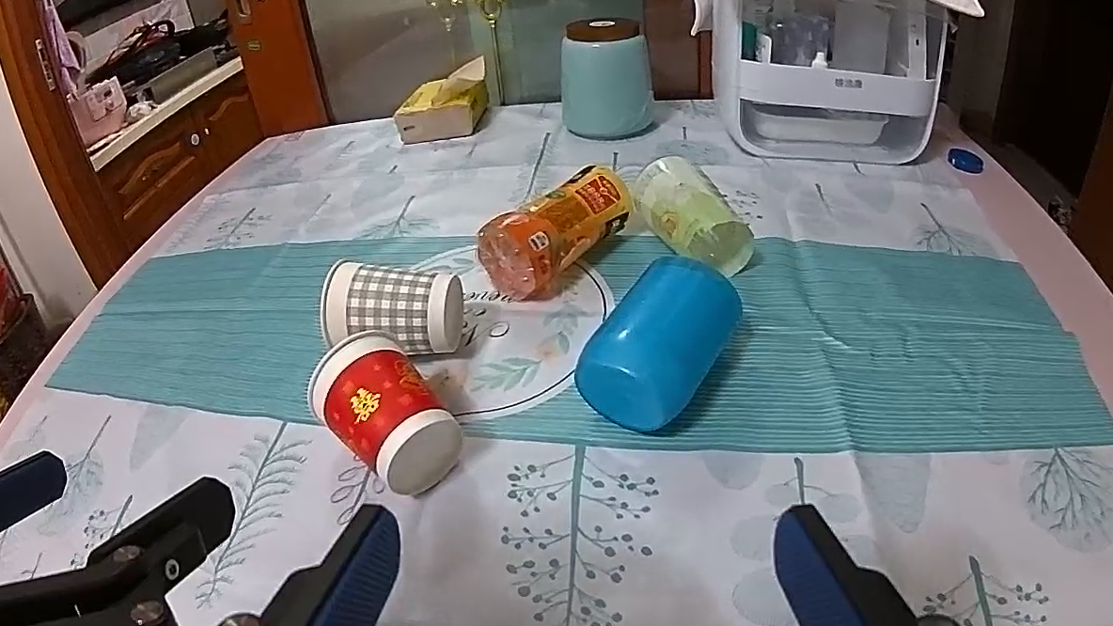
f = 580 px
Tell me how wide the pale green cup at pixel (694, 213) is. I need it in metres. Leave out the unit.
0.059
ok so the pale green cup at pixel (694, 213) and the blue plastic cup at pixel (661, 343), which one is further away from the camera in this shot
pale green cup
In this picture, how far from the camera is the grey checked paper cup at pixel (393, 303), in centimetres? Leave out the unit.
35.6
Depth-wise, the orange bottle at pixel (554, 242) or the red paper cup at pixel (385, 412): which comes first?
red paper cup
